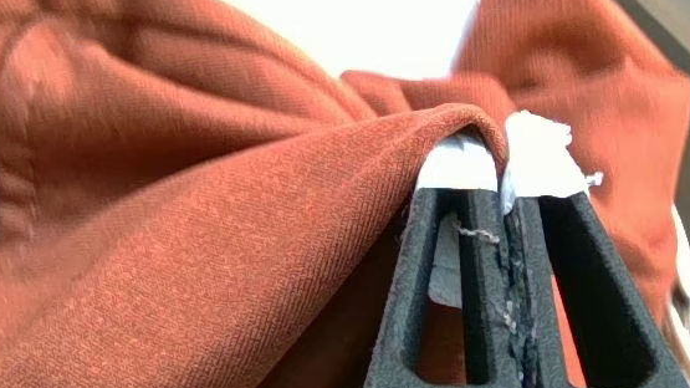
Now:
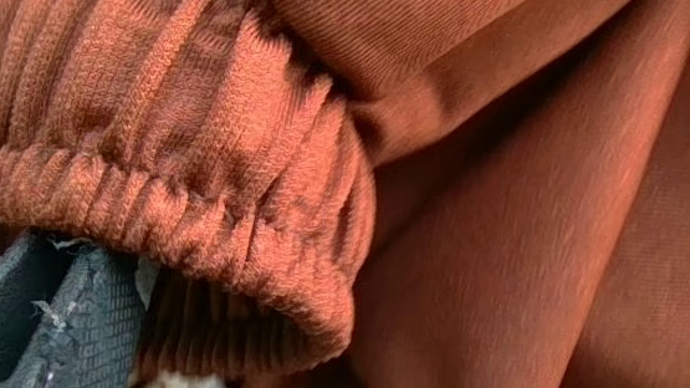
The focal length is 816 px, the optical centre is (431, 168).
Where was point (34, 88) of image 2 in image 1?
out of view
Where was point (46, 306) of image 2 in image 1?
on the gripper
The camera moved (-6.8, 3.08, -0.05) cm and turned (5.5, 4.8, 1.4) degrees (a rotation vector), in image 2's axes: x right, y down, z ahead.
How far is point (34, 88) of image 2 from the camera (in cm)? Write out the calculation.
In image 1: out of view, so can't triangulate
Depth by eye ≈ 9.0 cm
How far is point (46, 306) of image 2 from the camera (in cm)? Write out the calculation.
In image 1: it moves with the camera, so can't triangulate
Depth by eye ≈ 8.2 cm
